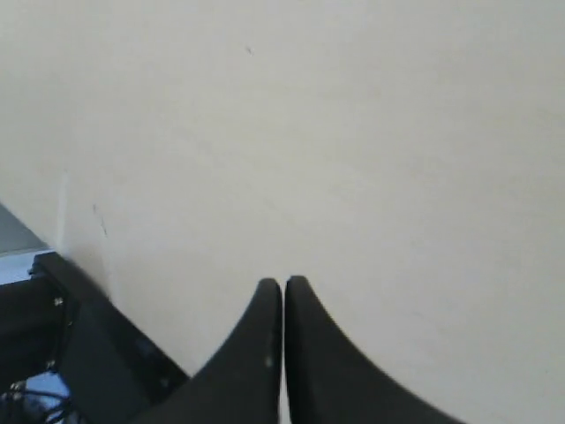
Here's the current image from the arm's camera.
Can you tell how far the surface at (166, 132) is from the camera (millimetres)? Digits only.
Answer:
376
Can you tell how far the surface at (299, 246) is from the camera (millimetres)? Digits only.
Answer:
286
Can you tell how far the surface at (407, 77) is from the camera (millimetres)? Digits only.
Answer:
228
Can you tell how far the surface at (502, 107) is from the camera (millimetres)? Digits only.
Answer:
201
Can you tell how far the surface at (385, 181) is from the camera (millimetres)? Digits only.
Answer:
243
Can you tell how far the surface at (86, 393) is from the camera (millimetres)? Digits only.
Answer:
468
